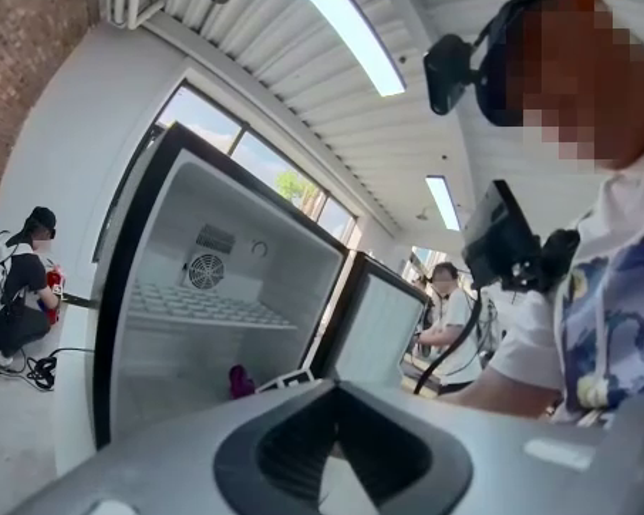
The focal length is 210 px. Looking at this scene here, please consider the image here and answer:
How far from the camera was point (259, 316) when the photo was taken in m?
0.439

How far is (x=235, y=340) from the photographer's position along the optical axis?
546 mm

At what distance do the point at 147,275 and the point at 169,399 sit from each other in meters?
0.252

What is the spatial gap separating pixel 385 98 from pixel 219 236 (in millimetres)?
2049

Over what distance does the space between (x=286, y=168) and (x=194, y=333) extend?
2.935 meters

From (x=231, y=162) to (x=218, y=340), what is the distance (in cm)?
46.2

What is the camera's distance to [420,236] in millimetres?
3933

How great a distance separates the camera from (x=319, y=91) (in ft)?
6.336

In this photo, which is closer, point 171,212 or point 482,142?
point 171,212

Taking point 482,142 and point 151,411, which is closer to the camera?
point 151,411

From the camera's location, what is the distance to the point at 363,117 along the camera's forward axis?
2.063m

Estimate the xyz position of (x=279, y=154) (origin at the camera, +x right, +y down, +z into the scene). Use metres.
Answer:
(-0.593, -1.435, 2.852)

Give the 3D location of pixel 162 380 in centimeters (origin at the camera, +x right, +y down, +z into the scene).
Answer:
(-35.5, 26.2, 36.9)

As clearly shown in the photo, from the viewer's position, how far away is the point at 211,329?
1.612 ft

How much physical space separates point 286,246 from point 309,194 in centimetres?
300.1

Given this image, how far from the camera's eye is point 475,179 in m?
1.957

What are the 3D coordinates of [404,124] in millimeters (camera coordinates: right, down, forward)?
(805, -1348, 1913)

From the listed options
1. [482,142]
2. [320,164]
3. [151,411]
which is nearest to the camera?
[151,411]

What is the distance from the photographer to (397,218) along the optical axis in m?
4.192

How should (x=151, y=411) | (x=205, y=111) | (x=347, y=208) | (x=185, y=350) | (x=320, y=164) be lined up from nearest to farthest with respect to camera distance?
(x=151, y=411) < (x=185, y=350) < (x=205, y=111) < (x=320, y=164) < (x=347, y=208)

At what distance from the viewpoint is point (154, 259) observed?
0.357 meters

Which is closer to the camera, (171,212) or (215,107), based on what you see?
(171,212)

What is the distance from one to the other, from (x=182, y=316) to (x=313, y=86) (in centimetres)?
241.4
